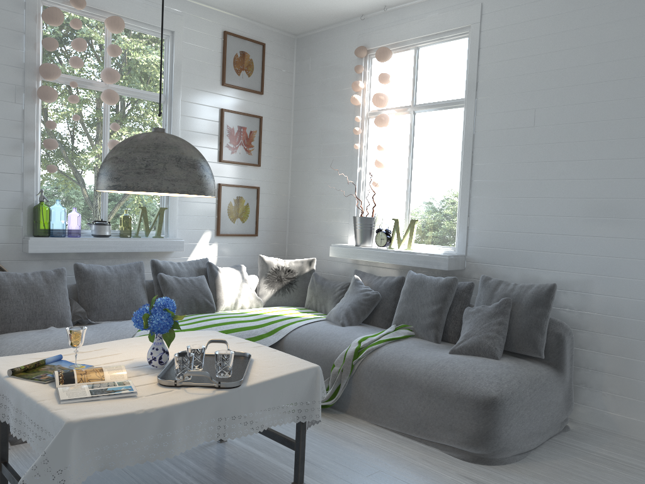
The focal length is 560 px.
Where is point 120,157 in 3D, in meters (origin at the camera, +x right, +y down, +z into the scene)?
(-0.94, -0.44, 2.59)

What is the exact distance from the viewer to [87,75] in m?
5.16

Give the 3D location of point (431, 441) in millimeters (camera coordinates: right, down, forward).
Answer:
(739, 1279, 3776)

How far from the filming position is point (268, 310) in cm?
558

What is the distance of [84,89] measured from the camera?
203 inches

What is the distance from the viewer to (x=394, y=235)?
561 cm

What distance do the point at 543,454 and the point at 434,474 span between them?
0.88 metres

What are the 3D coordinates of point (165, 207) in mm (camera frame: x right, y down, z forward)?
(-1575, -448, 5621)

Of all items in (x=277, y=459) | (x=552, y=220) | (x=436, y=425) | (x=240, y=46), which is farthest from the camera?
(x=240, y=46)

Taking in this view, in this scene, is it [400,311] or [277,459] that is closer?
[277,459]

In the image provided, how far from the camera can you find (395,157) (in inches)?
229

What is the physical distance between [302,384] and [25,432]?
1284mm

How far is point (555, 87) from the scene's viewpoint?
4.54 meters

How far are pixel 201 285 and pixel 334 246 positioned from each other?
4.85 ft

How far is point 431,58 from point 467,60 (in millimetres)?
457

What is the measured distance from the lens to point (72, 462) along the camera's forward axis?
6.70ft

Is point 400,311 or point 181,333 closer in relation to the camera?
point 181,333

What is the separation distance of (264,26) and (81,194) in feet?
9.39

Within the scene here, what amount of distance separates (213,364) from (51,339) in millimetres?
1758

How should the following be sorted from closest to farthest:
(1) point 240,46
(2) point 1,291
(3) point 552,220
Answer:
(2) point 1,291, (3) point 552,220, (1) point 240,46

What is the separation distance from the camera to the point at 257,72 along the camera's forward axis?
251 inches

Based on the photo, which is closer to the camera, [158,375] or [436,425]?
[158,375]

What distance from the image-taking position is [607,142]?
4.26 metres
